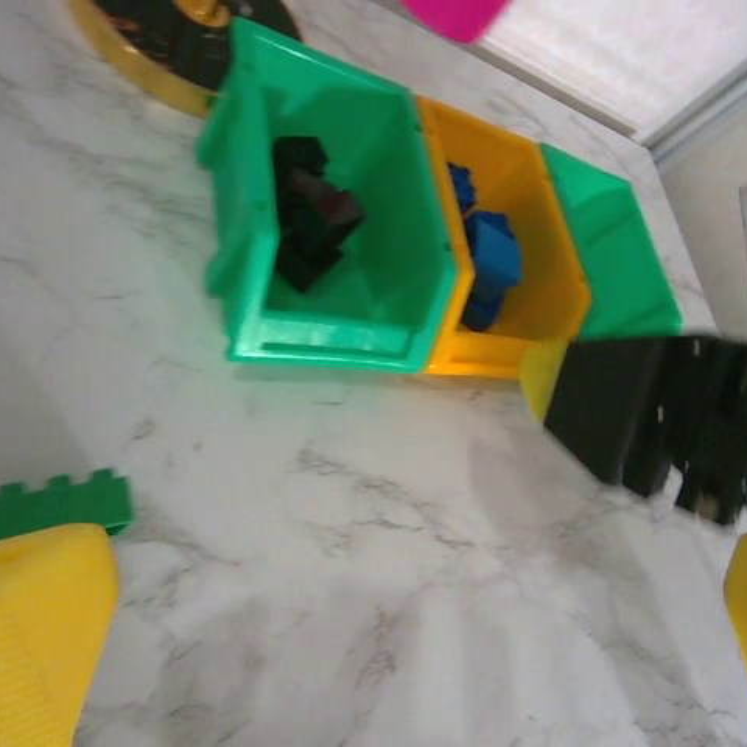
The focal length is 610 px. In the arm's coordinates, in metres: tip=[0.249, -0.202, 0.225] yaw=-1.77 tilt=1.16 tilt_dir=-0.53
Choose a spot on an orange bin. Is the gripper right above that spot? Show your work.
Orange bin: pixel (542, 312)
Where the gripper would land: (109, 655)
Gap right in the picture: about 0.226 m
Gap up in the picture: about 0.238 m
Picture right, in the arm's axes = (cos(yaw), sin(yaw)) = (cos(-1.77), sin(-1.77)) = (-0.198, -0.980)
Picture up, in the arm's axes = (-sin(yaw), cos(yaw)) = (0.980, -0.198)
Move = gap right * picture right + gap up * picture up = 0.226 * (-0.198, -0.980) + 0.238 * (0.980, -0.198) = (0.188, -0.269) m
Target = tip + move = (0.249, -0.202) + (0.188, -0.269) = (0.437, -0.471) m
Distance to move = sqrt(0.188^2 + (-0.269)^2) = 0.328 m
Lined up (within 0.02 m)? 0.328 >= 0.02, so no
